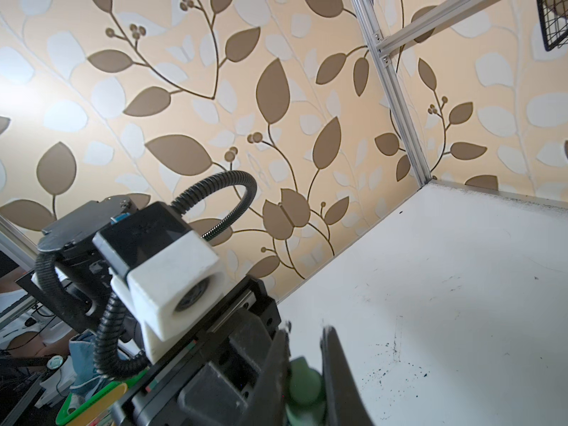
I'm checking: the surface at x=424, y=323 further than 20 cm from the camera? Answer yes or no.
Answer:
yes
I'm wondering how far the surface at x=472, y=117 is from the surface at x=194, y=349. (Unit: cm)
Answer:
70.9 cm
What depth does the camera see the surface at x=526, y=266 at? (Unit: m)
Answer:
0.393 m
